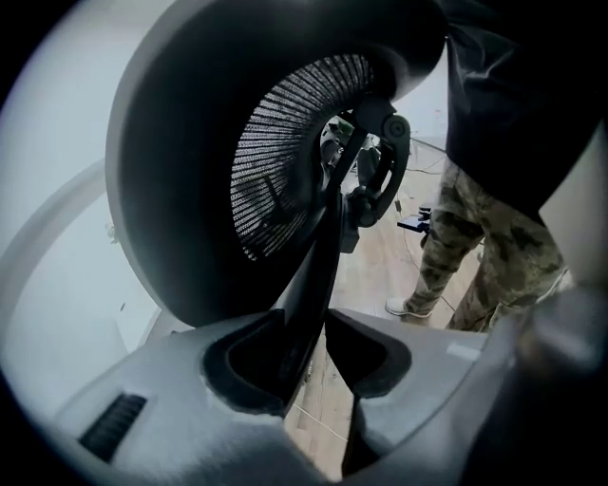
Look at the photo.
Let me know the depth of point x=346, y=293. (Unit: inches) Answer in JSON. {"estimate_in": 40.5}
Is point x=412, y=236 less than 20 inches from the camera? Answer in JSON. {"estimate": false}
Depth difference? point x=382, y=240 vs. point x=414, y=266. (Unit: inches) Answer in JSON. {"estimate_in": 11.7}
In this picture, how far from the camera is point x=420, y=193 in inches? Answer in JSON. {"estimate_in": 64.5}
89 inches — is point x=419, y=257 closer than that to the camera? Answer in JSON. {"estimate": true}
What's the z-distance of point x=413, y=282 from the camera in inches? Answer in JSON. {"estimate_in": 35.5}
